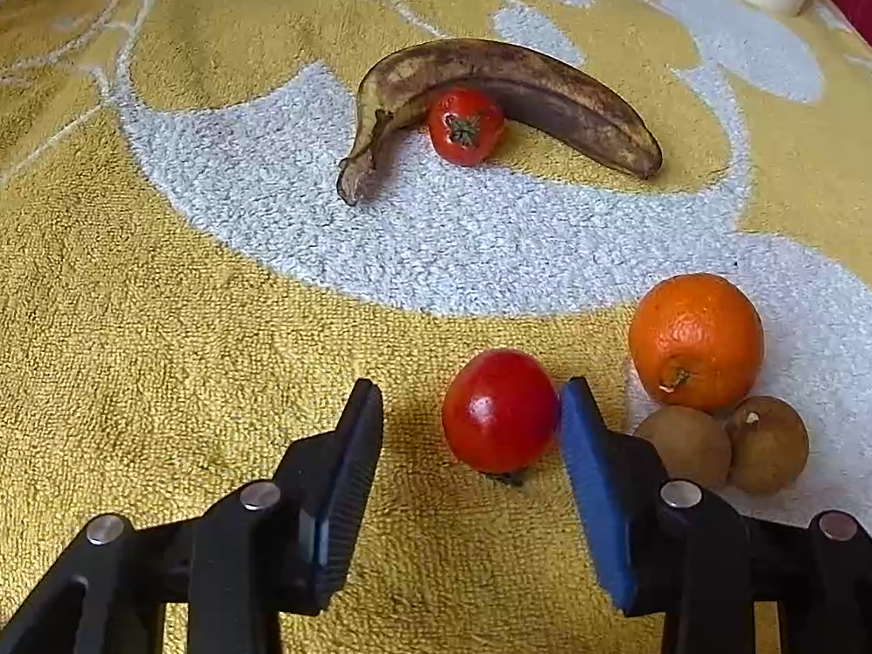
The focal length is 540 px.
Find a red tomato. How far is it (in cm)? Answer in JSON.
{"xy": [502, 402], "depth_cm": 11.3}
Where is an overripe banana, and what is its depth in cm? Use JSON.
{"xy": [536, 89], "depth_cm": 20.1}
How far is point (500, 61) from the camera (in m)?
0.20
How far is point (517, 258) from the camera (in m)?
0.17
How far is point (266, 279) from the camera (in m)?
0.15
